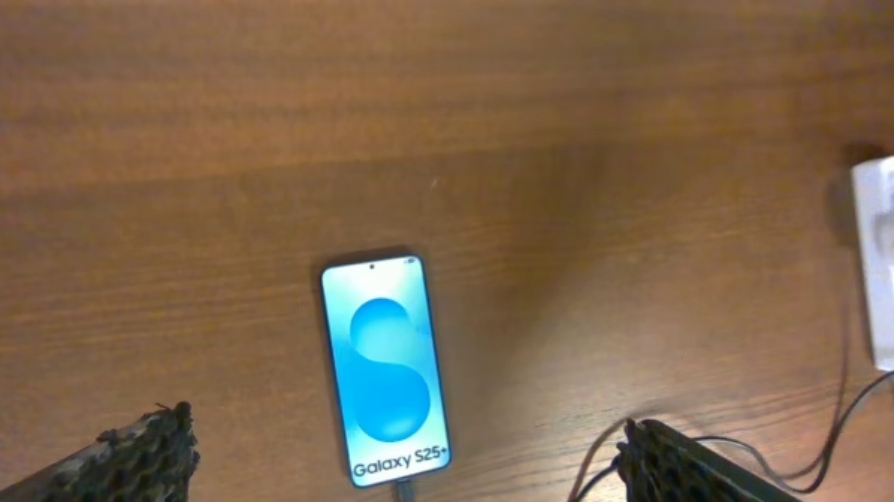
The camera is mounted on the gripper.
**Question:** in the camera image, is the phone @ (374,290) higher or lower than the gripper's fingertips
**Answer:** Higher.

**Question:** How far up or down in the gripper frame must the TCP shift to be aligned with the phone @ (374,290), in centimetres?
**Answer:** Down 9.2 centimetres.

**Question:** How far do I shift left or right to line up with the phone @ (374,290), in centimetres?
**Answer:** Left 2.9 centimetres.

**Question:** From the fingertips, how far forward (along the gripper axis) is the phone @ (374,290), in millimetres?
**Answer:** Approximately 231 millimetres.

